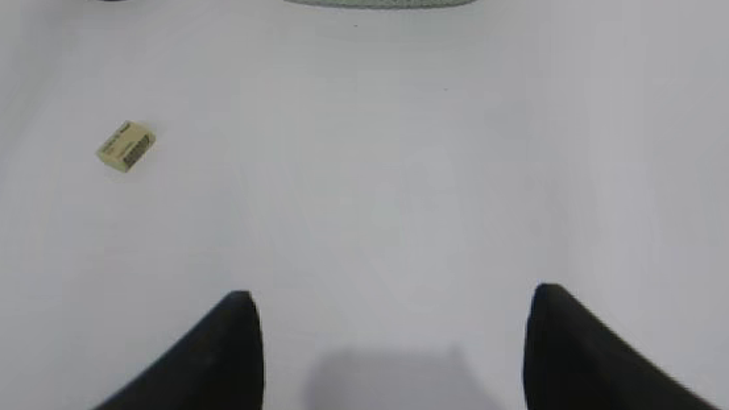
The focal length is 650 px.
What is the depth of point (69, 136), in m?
0.450
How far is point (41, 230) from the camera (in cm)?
40.8
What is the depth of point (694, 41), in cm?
46.9
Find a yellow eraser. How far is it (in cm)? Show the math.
Pixel: (133, 139)
Edge pixels: (108, 164), (144, 128)
Span in pixels = √((144 - 108)² + (164 - 128)²) = 51 px
Actual span ≈ 3.4 cm
Depth = focal length × actual span / span in pixels = 650 × 3.4 / 51 = 43.3 cm
